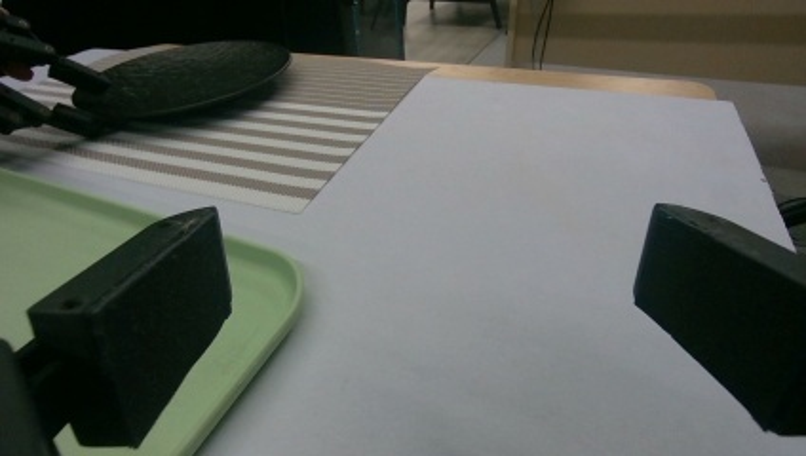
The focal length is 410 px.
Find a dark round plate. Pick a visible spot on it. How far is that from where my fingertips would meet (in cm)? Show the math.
Where the fingertips would meet: pixel (435, 252), depth ≈ 11.2 cm
Dark round plate: pixel (179, 80), depth ≈ 44.0 cm
Ahead = object depth − fingertip depth = 44.0 − 11.2 = 32.8 cm
Right of the fingertips ≈ -24.7 cm
Down from the fingertips ≈ -16.4 cm
Distance = √(ahead² + right² + down²) = √(32.8² + (-24.7)² + (-16.4)²) = 44.2 cm
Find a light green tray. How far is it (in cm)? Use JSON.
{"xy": [63, 227], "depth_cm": 25.8}
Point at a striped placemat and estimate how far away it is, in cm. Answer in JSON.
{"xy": [259, 152], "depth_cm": 32.2}
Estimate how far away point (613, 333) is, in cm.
17.5
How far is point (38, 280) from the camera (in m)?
0.222
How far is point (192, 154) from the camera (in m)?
0.327
